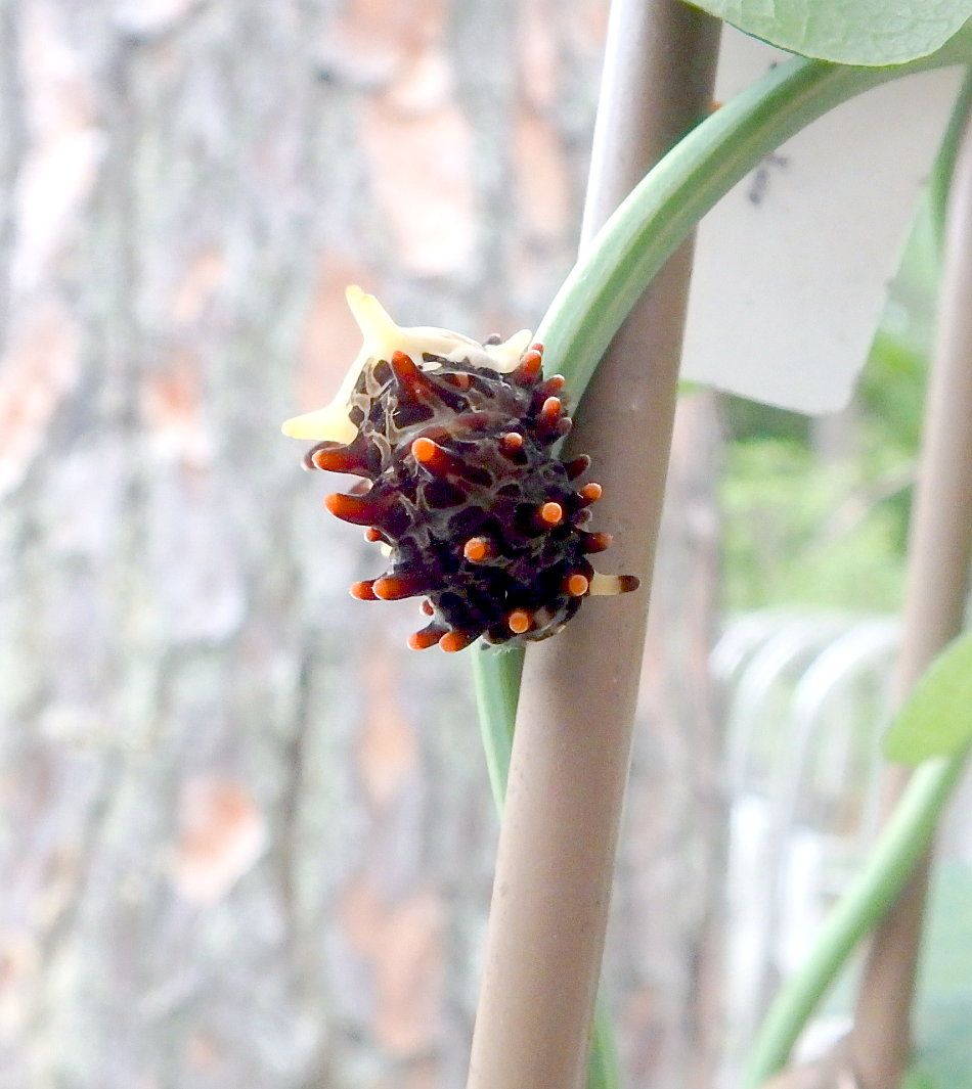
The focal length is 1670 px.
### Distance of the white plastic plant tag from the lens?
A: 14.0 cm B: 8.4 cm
A

